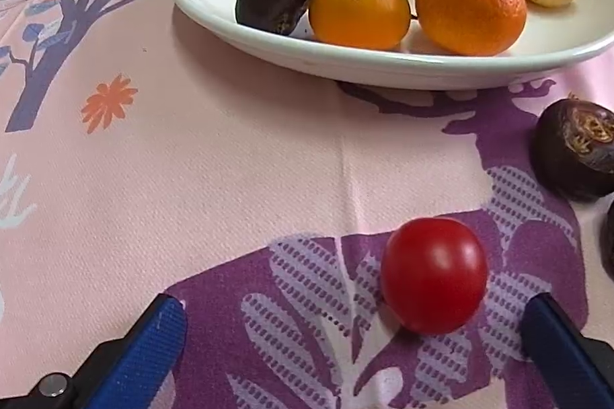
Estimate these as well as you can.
- distance the white plate at 555,39 to the orange fruit at 469,5: 68 millimeters
- the red cherry tomato at 435,270 measured width: 27 millimeters
- the white plate depth from viewpoint: 177 millimeters
